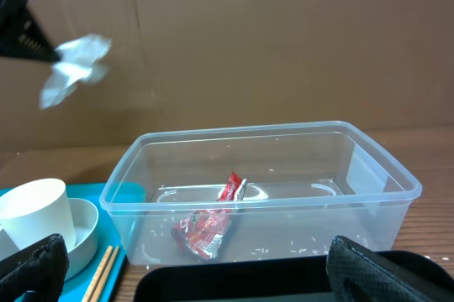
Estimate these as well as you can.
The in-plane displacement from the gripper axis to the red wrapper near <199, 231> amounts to 3 millimeters right and 127 millimeters down.
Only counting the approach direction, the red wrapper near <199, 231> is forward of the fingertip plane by 155 millimeters.
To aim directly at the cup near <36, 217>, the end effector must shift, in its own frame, down.
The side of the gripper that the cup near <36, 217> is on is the left.
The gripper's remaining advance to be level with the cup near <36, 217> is 159 millimeters.
